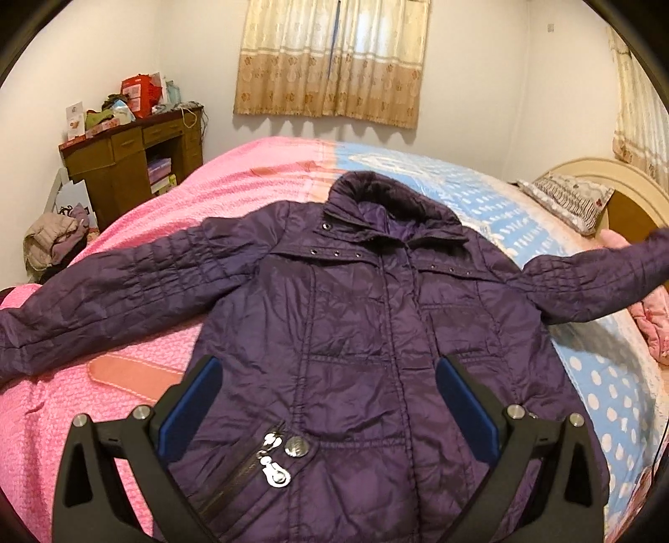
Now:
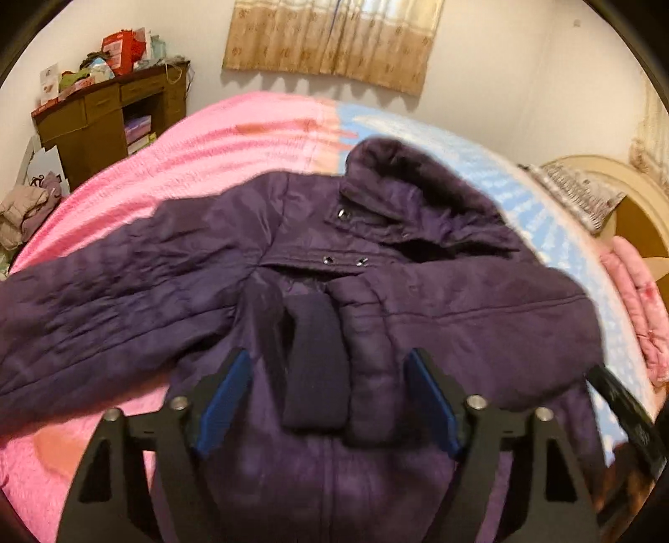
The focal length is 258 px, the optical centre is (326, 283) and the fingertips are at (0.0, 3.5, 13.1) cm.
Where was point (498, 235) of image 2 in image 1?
[452, 232]
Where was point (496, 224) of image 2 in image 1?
[452, 225]
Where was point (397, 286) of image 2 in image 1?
[360, 267]
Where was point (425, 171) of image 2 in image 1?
[393, 192]
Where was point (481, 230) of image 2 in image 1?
[437, 230]
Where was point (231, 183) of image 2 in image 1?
[250, 210]
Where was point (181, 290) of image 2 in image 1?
[220, 265]
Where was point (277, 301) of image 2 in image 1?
[279, 270]
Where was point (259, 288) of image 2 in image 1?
[269, 264]
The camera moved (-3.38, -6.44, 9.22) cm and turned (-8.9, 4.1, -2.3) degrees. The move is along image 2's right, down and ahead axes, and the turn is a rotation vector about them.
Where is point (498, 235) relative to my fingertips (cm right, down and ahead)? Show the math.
Same point in image 1: (452, 232)
Lens distortion: too large to triangulate
Estimated depth ≈ 24.0 cm
Right of the camera ≈ 19.5 cm
Down from the camera ≈ -5.4 cm
From the fingertips = (right, down, depth) - fingertips = (19.5, -5.4, 24.0) - (0.0, 3.5, 13.1) = (19.5, -8.9, 10.9) cm
Would the fingertips close on that exact spot? no
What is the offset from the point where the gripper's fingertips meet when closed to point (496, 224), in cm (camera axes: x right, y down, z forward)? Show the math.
Same point in image 1: (452, 225)
Lens distortion: too large to triangulate
Estimated depth ≈ 25.0 cm
Right of the camera ≈ 20.3 cm
Down from the camera ≈ -7.0 cm
From the fingertips = (right, down, depth) - fingertips = (20.3, -7.0, 25.0) - (0.0, 3.5, 13.1) = (20.3, -10.5, 11.9) cm
Would the fingertips close on that exact spot? no
